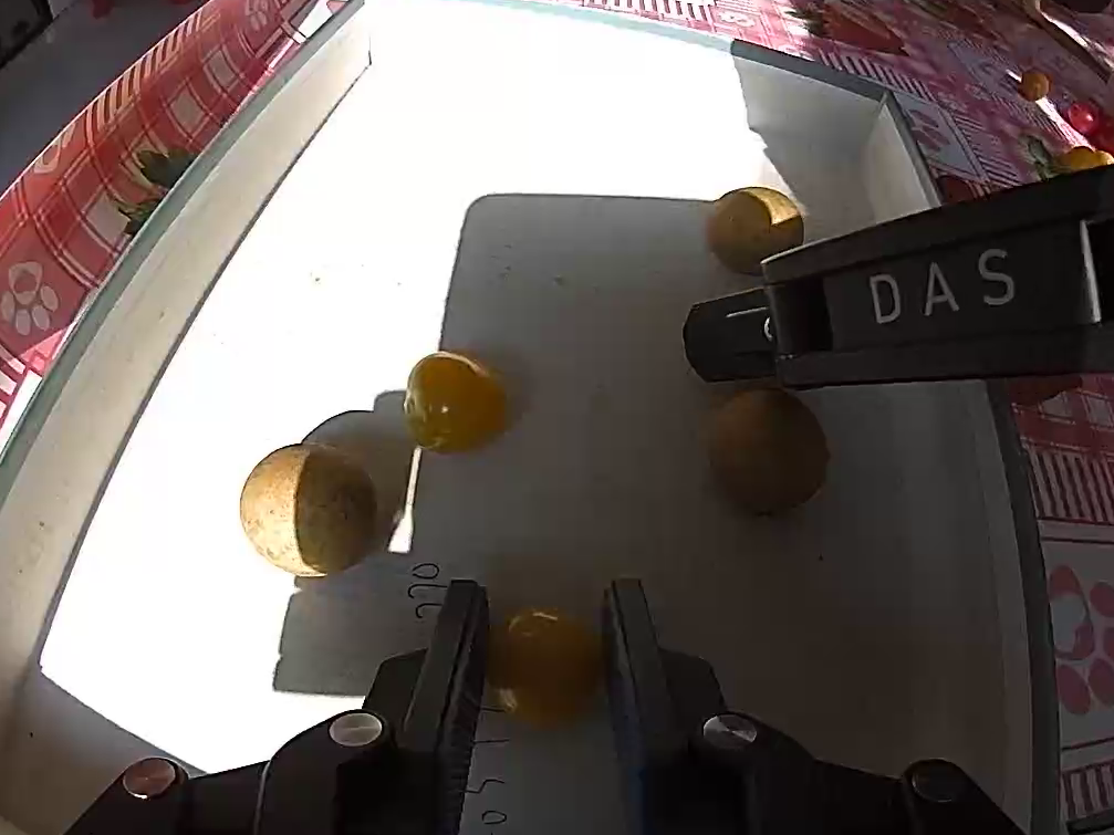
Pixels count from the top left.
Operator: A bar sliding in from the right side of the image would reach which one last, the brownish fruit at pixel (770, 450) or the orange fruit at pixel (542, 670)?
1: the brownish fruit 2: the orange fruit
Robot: 2
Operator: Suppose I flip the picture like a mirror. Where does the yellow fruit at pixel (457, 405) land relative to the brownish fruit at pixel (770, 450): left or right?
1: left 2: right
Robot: 2
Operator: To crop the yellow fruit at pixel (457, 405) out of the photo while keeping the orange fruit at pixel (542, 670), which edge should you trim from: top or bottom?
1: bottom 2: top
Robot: 2
